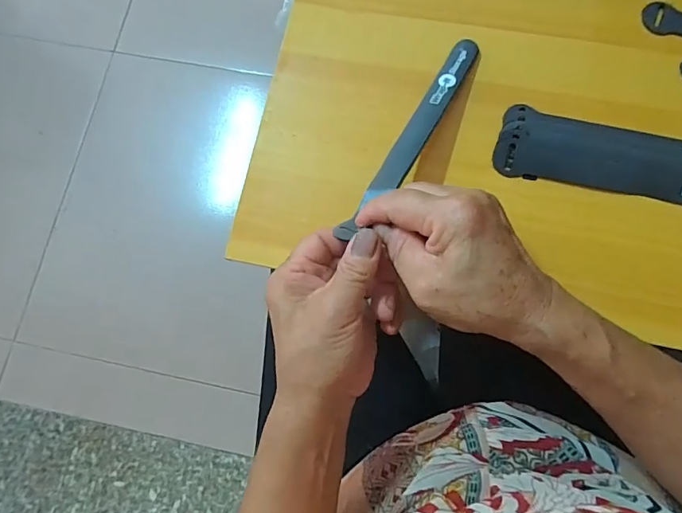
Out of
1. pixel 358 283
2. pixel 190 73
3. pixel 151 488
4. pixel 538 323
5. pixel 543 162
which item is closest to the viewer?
pixel 538 323

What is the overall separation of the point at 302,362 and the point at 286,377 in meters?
0.016

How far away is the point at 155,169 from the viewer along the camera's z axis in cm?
91.1

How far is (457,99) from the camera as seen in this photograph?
0.334m

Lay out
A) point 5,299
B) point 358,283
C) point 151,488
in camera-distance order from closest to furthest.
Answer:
point 358,283
point 151,488
point 5,299

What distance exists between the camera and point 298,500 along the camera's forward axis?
276 mm

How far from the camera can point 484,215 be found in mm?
227

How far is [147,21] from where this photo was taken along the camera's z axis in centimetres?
95.9

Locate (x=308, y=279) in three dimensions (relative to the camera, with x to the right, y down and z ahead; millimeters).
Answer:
(-18, 13, 273)

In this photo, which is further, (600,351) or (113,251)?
(113,251)

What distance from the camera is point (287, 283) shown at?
271 millimetres

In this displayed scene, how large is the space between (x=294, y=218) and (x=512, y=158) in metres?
0.168

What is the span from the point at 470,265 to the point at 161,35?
3.205 feet

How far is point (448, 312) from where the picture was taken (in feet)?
0.761

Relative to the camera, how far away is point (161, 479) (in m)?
0.848

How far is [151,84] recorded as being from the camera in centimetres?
92.5

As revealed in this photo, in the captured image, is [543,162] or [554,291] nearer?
[554,291]

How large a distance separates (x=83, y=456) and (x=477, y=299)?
0.899 m

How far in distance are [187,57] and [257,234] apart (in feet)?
2.579

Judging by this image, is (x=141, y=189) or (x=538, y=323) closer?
(x=538, y=323)

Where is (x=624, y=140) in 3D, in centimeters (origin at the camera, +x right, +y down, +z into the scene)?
(20.7, -8.4, 30.5)

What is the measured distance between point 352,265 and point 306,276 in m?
0.030

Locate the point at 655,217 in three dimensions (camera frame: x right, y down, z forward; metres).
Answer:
(0.223, -0.027, 0.298)
